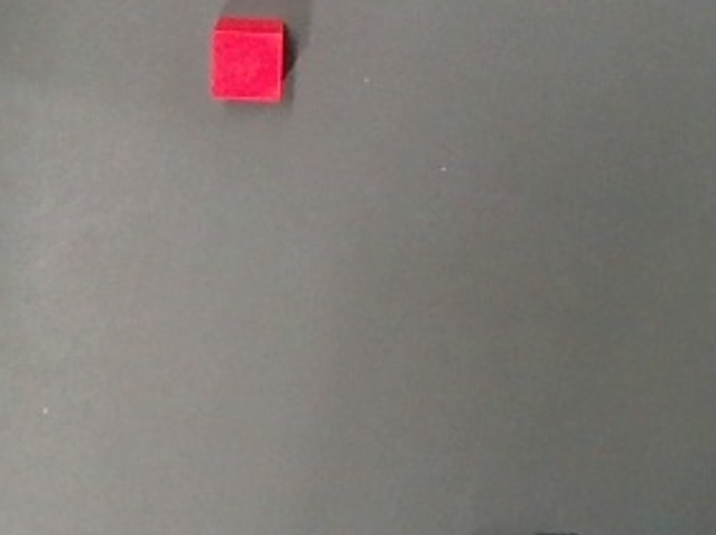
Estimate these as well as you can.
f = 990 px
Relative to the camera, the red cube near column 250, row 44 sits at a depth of 52.3 cm.
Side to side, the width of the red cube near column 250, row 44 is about 3.9 cm.
